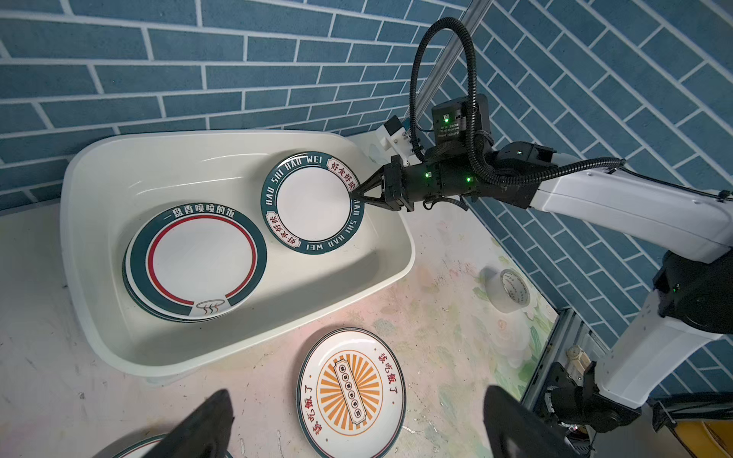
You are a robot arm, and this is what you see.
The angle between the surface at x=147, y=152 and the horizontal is 80°.
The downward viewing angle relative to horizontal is 47°.
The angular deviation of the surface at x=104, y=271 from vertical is 7°.
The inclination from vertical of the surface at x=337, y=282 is 89°.
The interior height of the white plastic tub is 0.089 metres.
